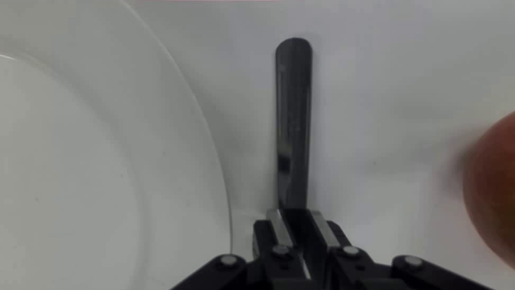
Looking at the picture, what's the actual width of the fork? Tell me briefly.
roughly 1.6 centimeters
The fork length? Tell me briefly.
close to 7.6 centimeters
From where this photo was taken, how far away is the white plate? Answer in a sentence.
I'd say 18.4 centimeters.
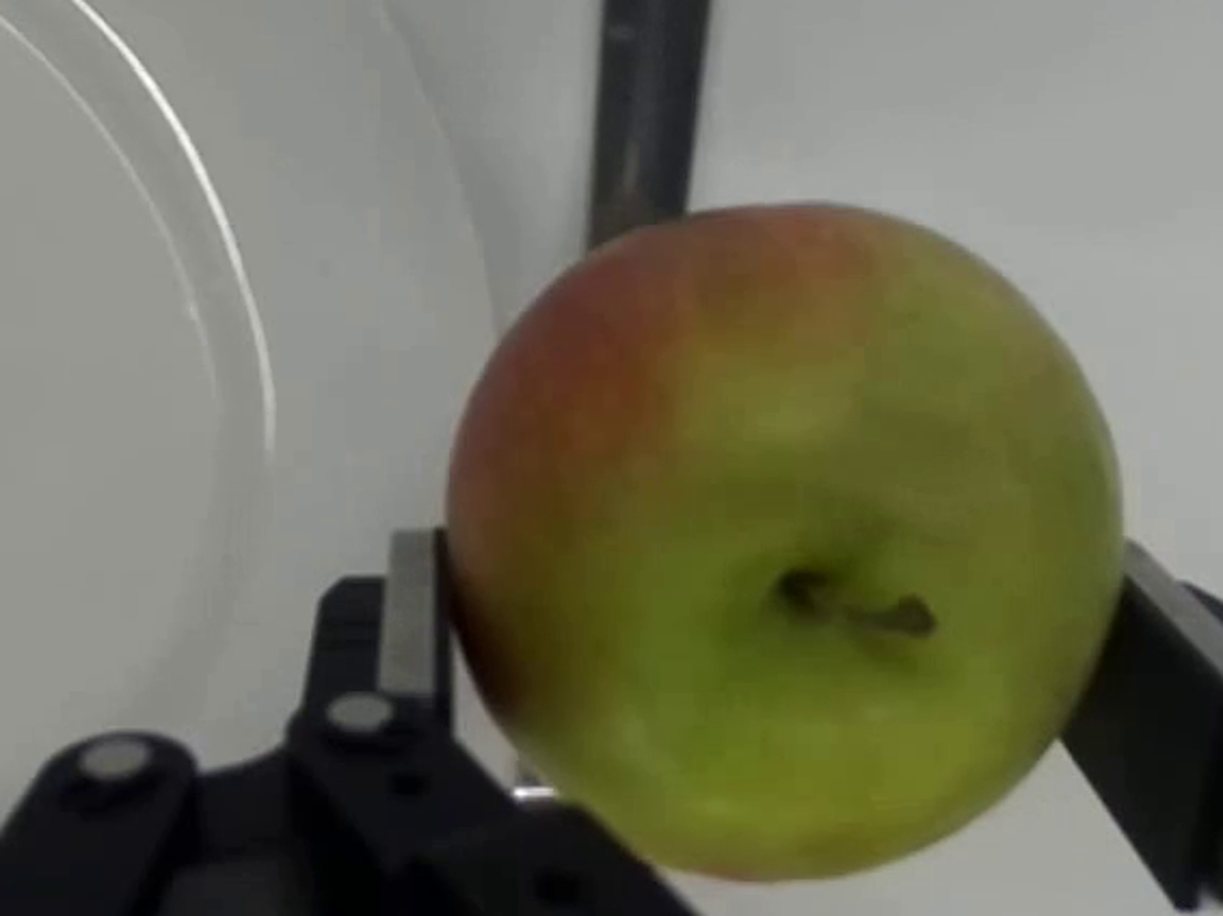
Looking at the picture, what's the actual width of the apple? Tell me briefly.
roughly 6.5 centimeters
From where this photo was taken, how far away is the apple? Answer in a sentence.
I'd say 13.4 centimeters.
